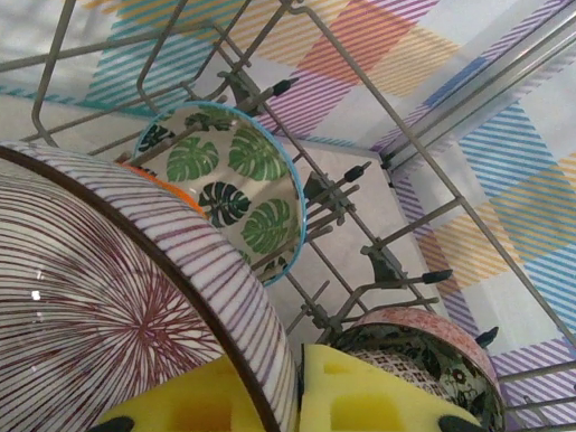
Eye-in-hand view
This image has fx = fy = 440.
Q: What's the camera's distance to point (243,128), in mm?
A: approximately 279 millimetres
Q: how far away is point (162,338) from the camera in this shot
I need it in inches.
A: approximately 5.0 inches
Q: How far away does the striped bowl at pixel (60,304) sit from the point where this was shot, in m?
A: approximately 0.121 metres
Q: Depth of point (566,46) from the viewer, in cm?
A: approximately 47.7 centimetres
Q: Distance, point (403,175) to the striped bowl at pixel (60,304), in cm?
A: approximately 57.4 centimetres
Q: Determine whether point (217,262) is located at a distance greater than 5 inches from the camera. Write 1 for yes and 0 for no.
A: 0
